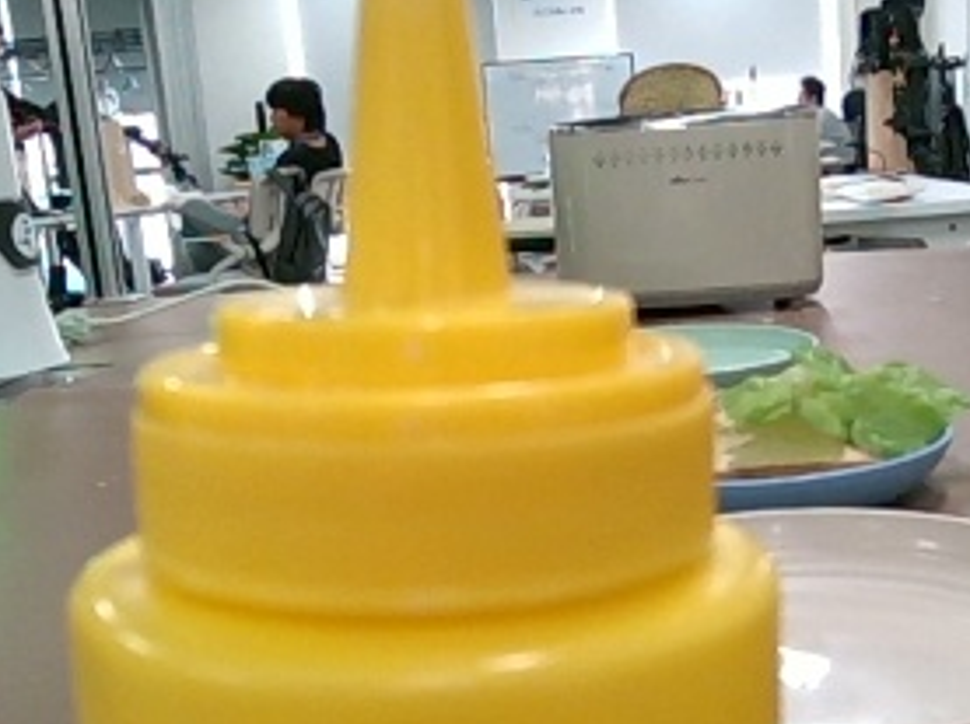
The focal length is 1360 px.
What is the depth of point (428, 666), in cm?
7.6
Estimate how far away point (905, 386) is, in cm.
65.1
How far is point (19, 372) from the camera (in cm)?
109.4
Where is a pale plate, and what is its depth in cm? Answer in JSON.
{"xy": [950, 641], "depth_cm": 41.8}
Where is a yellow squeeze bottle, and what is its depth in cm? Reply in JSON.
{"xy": [428, 634], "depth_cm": 7.8}
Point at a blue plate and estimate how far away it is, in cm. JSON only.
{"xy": [856, 484], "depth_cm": 56.2}
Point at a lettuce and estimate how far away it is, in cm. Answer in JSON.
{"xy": [894, 407], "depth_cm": 63.3}
